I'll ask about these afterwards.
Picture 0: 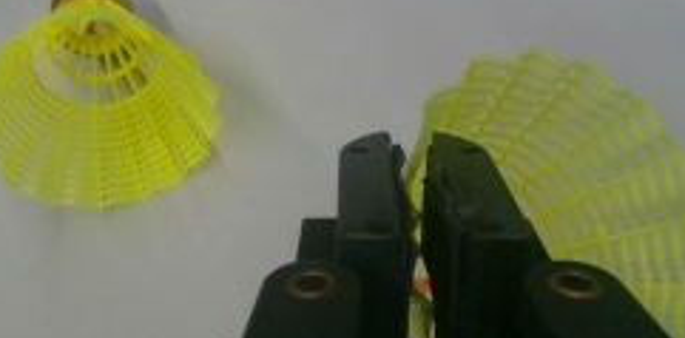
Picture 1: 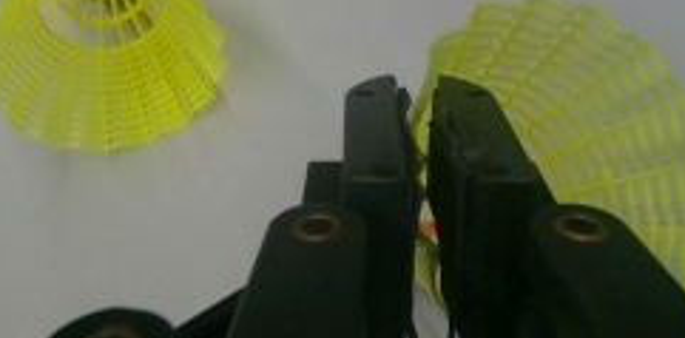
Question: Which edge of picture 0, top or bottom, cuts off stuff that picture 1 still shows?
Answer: bottom

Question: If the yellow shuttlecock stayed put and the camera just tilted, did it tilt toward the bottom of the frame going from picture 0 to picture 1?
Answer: yes

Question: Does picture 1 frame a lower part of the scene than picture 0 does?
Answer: yes

